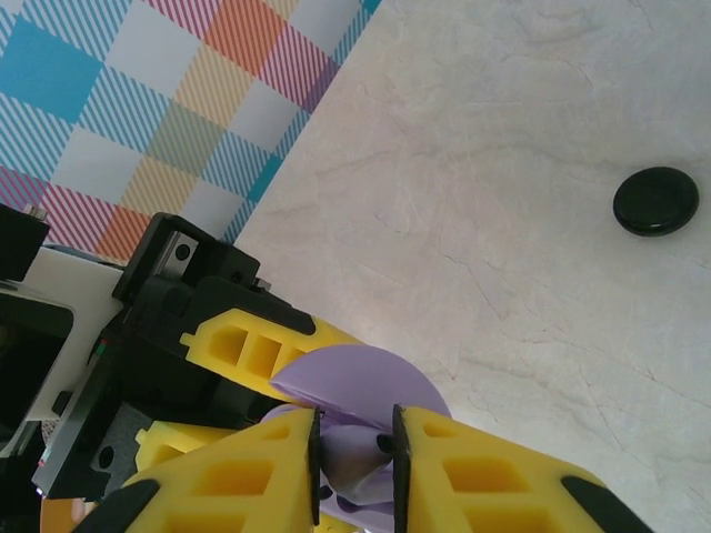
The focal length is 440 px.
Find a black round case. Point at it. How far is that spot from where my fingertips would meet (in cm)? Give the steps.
Where the fingertips would meet: at (357, 432), depth ≈ 9.3 cm
Black round case: at (656, 200), depth ≈ 29.5 cm
Forward = object depth − fingertip depth = 29.5 − 9.3 = 20.2 cm
Right of the fingertips ≈ 20.7 cm
Down from the fingertips ≈ -8.1 cm
Distance = √(forward² + right² + down²) = √(20.2² + 20.7² + (-8.1)²) = 30.0 cm
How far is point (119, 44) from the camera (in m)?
0.529
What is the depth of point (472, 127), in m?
0.438
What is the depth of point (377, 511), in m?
0.102
